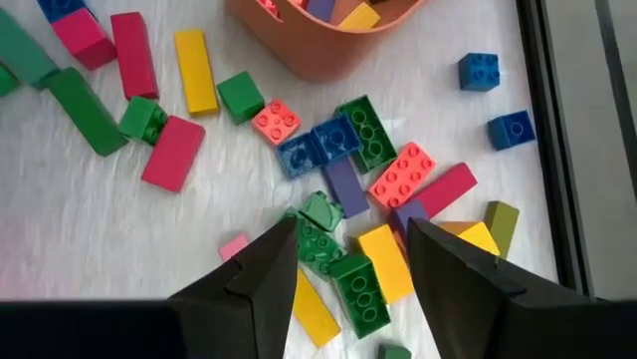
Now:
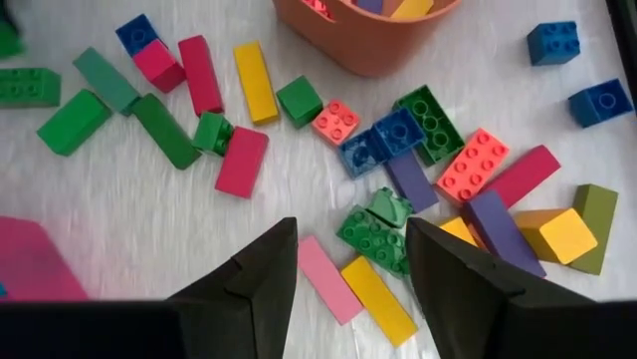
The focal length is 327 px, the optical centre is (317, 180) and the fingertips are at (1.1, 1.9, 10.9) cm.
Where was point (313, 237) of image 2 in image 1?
[243, 236]
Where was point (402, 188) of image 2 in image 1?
[336, 193]
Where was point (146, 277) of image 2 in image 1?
[49, 275]
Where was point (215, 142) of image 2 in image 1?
[145, 129]
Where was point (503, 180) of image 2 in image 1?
[428, 192]
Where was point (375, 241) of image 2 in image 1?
[306, 244]
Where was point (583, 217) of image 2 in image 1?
[490, 230]
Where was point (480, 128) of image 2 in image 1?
[412, 141]
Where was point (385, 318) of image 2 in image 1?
[309, 320]
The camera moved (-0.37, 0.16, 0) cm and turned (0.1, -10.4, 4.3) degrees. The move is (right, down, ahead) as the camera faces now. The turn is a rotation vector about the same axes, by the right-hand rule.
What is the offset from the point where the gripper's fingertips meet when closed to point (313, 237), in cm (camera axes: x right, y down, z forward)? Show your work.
In image 1: (243, 236)
Lens distortion: small
With the camera's turn undone = (243, 236) rotated by (-0.1, 10.4, -4.3) degrees = (308, 238)
Parallax in x = 308 − 313 = -5 px, too small to triangulate
Estimated depth ≈ 27.7 cm
Right of the camera = (x − centre x) × depth / focal length = (313 − 317) × 27.7 / 327 = -0.3 cm
Down from the camera = (y − centre y) × depth / focal length = (237 − 180) × 27.7 / 327 = 4.8 cm
From the fingertips = (right, down, depth) − fingertips = (-0.3, 4.8, 27.7) − (1.1, 1.9, 10.9) = (-1.4, 2.9, 16.8) cm
Would closing now pinch that exact spot? no
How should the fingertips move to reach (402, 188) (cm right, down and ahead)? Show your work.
In image 1: (336, 193)
Lens distortion: small
With the camera's turn undone = (336, 193) rotated by (-0.1, 10.4, -4.3) degrees = (398, 190)
Parallax in x = 398 − 402 = -4 px, too small to triangulate
Estimated depth ≈ 27.8 cm
Right of the camera = (x − centre x) × depth / focal length = (402 − 317) × 27.8 / 327 = 7.2 cm
Down from the camera = (y − centre y) × depth / focal length = (188 − 180) × 27.8 / 327 = 0.7 cm
From the fingertips = (right, down, depth) − fingertips = (7.2, 0.7, 27.8) − (1.1, 1.9, 10.9) = (6.1, -1.2, 16.9) cm
Would closing now pinch that exact spot? no
